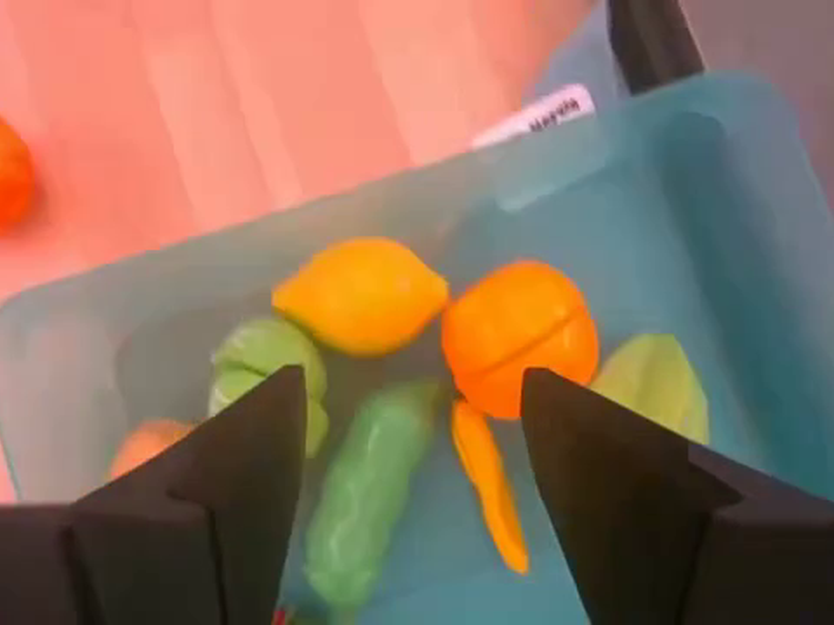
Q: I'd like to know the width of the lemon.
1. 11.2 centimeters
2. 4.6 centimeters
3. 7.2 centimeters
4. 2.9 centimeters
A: 2
